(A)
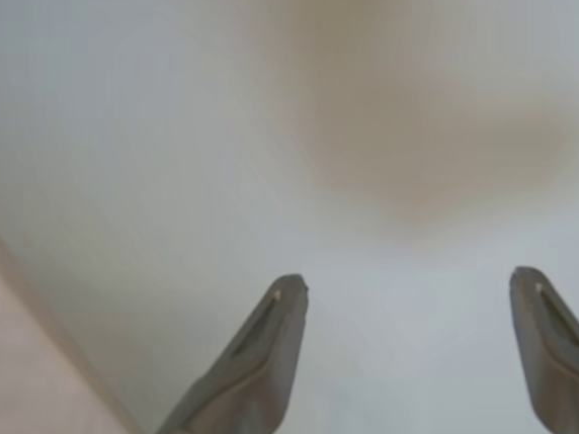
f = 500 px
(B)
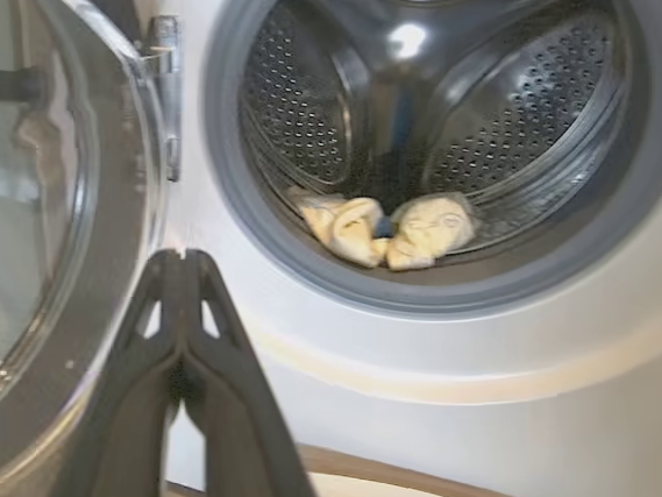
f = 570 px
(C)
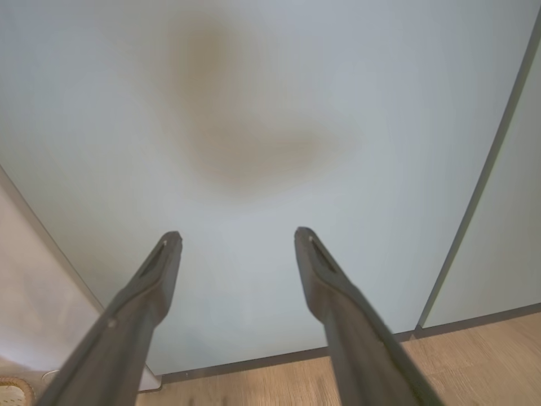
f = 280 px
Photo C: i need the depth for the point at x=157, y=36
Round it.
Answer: 16 centimetres
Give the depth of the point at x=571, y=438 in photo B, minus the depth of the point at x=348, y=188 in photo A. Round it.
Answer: 33 centimetres
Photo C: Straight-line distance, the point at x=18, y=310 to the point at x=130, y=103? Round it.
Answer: 28 centimetres
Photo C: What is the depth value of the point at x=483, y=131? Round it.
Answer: 26 centimetres
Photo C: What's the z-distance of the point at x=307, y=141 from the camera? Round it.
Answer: 23 centimetres
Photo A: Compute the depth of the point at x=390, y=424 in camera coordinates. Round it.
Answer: 30 centimetres
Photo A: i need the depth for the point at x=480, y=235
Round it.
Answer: 21 centimetres
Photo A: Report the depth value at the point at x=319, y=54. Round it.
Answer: 18 centimetres
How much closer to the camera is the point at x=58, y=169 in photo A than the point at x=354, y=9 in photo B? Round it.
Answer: 45 centimetres
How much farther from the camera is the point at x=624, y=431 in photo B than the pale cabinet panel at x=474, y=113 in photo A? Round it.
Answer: 35 centimetres
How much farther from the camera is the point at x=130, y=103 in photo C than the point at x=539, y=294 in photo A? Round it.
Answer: 9 centimetres
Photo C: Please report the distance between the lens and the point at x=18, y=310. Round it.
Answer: 27 centimetres
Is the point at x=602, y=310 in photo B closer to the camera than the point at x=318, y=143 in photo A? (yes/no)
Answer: no
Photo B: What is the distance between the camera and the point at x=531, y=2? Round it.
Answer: 65 centimetres
